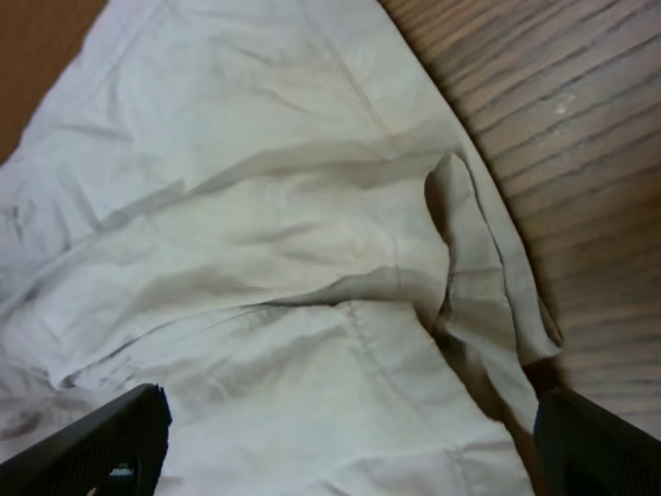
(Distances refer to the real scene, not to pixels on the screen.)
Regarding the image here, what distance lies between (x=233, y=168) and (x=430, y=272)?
125mm

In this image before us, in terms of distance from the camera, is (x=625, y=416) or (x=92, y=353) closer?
(x=625, y=416)

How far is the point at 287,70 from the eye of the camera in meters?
0.23

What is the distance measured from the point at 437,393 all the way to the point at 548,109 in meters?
0.13

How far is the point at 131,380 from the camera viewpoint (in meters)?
0.29

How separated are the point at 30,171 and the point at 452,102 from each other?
1.001ft

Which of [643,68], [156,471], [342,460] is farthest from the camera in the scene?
[342,460]

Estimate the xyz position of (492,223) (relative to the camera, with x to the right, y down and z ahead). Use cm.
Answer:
(6.9, -1.0, 18.7)

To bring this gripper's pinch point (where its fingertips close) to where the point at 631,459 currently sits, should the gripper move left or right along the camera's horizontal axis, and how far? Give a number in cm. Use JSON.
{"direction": "right", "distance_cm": 3.9}

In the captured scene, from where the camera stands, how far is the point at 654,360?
16.6 cm

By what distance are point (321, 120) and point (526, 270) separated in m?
0.12

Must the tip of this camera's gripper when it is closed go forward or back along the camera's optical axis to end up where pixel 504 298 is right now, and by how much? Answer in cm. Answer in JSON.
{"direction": "forward", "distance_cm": 9.6}

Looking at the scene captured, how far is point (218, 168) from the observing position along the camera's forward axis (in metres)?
0.26

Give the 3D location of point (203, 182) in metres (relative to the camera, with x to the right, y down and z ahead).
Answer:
(-0.073, -0.038, 0.261)

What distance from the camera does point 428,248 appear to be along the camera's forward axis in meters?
0.19

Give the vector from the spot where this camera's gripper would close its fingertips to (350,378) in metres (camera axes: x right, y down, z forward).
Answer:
(0.006, 0.029, 0.121)

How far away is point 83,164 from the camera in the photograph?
30.5 cm

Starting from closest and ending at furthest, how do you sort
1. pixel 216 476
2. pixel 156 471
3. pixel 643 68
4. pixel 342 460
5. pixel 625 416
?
pixel 156 471 < pixel 643 68 < pixel 625 416 < pixel 342 460 < pixel 216 476

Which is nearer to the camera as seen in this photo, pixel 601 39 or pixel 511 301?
pixel 601 39

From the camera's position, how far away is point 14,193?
1.135ft

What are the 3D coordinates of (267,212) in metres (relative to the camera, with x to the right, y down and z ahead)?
(-0.032, -0.018, 0.230)

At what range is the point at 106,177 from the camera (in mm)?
298

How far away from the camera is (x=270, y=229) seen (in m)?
0.23

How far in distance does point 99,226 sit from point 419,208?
0.23m

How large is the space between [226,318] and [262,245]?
4.7 cm

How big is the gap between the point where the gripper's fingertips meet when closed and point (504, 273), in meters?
0.12

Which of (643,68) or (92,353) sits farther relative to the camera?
(92,353)
